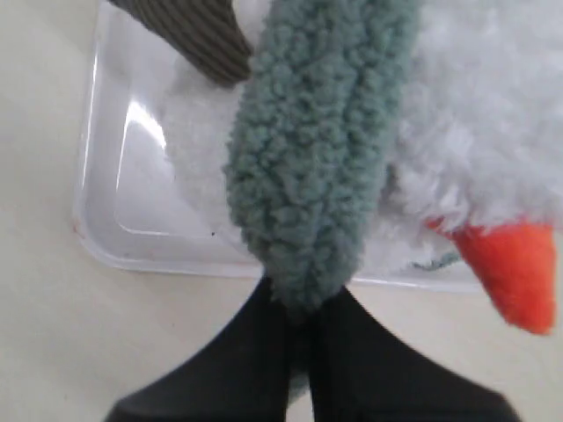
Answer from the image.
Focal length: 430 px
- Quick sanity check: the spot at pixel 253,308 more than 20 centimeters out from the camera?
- no
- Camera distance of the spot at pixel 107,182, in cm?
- approx. 23.8 centimeters
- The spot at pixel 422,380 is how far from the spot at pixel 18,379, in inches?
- approx. 9.2 inches
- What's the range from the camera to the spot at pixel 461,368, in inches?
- approx. 10.9 inches
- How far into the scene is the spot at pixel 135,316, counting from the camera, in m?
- approx. 0.237 meters
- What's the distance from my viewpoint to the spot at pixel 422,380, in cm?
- approx. 6.1 centimeters
